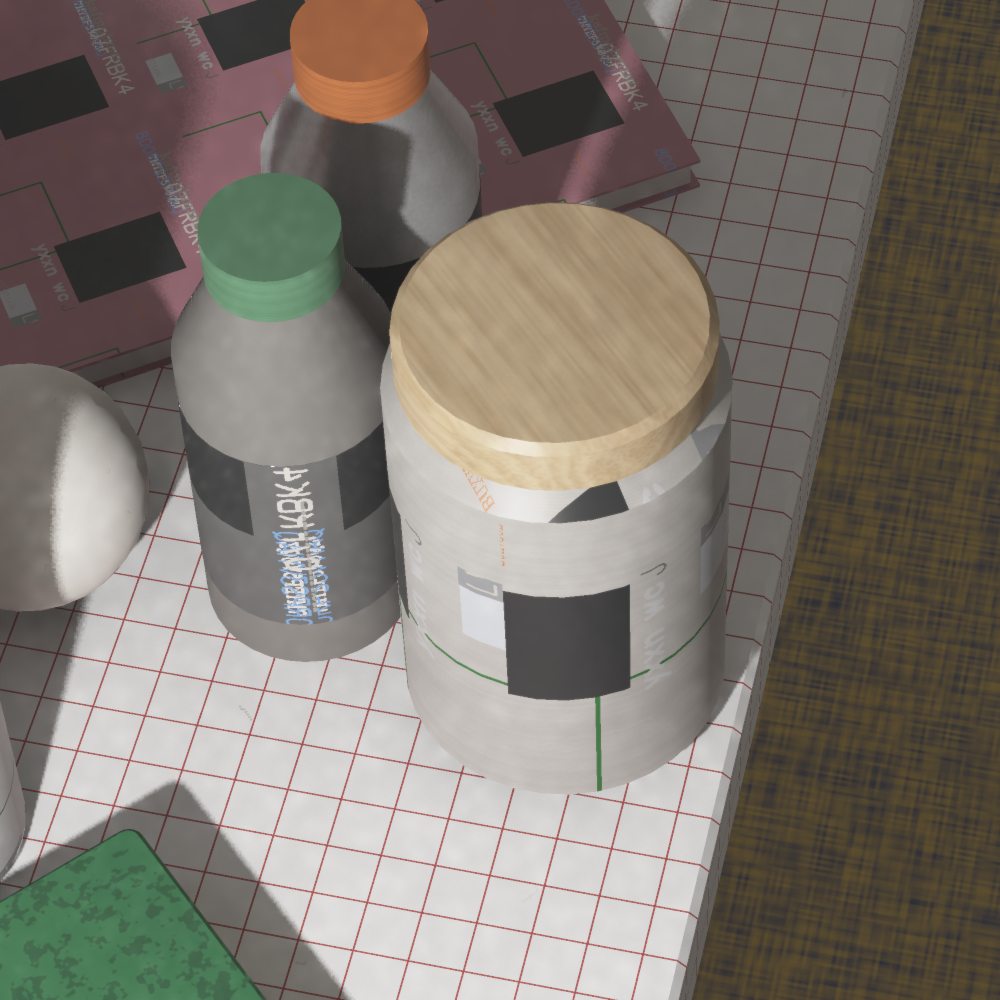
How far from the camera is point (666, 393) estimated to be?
2.501 feet

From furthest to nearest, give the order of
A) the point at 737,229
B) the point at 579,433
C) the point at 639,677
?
the point at 737,229
the point at 639,677
the point at 579,433

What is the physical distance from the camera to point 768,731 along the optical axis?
170.5 centimetres

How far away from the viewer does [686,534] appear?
0.791 m

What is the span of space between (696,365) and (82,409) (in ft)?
0.536

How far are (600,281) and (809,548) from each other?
0.994 meters

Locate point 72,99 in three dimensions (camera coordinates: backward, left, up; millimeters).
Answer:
(-975, 109, 102)

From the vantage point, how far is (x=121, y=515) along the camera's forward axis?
863 millimetres

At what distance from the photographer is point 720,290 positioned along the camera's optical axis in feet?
3.095

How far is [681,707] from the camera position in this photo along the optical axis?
2.759 feet

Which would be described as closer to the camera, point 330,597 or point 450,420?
point 450,420

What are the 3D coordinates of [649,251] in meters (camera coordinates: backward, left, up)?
(-0.785, -0.031, 0.051)

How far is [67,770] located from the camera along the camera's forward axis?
34.04 inches

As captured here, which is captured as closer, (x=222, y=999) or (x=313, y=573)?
(x=222, y=999)

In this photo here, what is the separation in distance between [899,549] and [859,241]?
811 mm

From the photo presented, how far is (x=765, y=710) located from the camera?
1.712 meters

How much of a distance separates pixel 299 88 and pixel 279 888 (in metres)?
0.176
